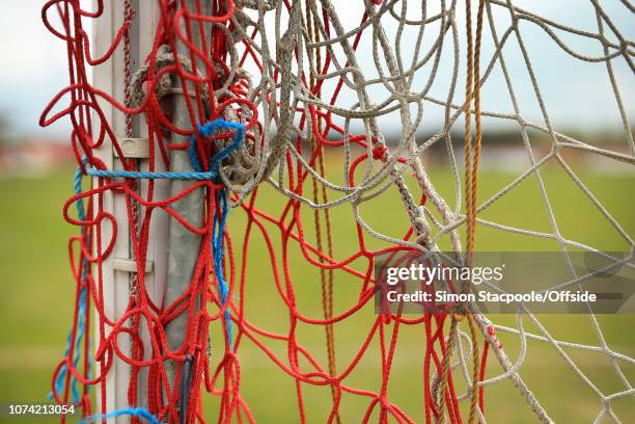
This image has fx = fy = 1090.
Q: I'd like the real length of the metal bracket on post seen at (131, 265), please. (Unit: cm)
A: 4.0 centimetres.
